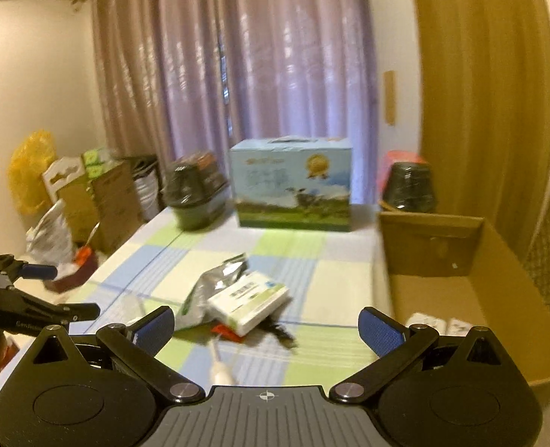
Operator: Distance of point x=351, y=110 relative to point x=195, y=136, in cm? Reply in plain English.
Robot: 93 centimetres
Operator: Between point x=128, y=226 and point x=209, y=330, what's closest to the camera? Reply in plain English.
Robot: The closer one is point x=209, y=330.
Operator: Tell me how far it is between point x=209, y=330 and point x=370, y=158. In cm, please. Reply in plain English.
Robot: Straight line: 135 centimetres.
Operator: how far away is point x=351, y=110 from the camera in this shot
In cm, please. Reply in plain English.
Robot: About 139 centimetres.
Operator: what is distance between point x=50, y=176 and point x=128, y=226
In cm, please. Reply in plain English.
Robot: 56 centimetres or so.
